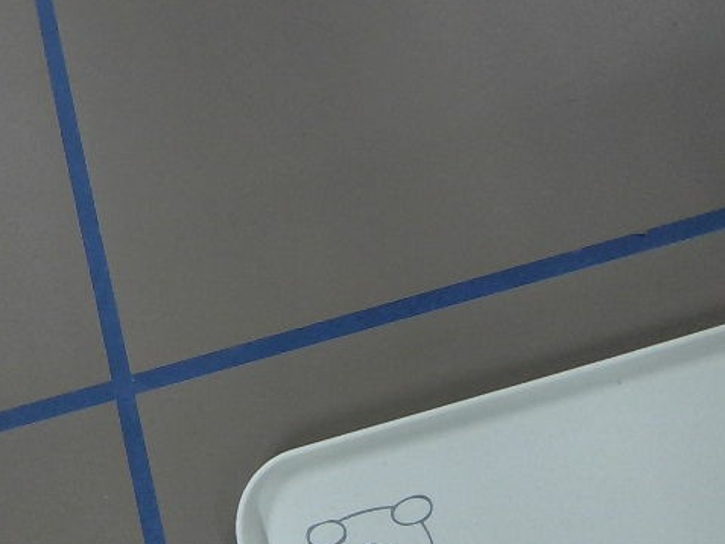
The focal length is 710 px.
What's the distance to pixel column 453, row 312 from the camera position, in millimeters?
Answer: 348 millimeters.
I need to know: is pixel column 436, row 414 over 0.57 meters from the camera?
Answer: Nope.
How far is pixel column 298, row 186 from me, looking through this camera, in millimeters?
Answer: 364 millimeters.
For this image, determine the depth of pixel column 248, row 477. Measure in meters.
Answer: 0.337 meters.
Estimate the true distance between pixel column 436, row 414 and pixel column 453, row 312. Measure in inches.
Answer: 2.0 inches.
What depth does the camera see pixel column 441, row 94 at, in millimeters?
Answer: 370 millimeters.
